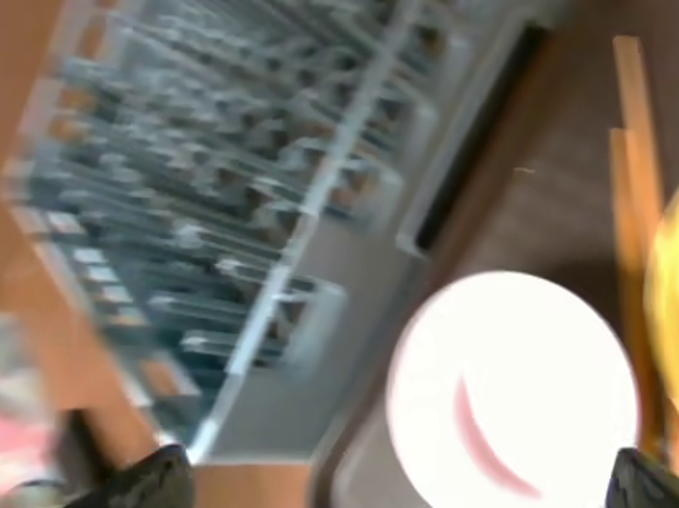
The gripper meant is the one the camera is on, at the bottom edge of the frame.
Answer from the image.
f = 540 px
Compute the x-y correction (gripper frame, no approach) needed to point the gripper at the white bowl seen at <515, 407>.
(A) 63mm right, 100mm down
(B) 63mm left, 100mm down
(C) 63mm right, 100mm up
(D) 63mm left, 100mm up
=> A
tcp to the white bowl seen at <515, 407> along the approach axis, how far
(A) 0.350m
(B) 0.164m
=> B
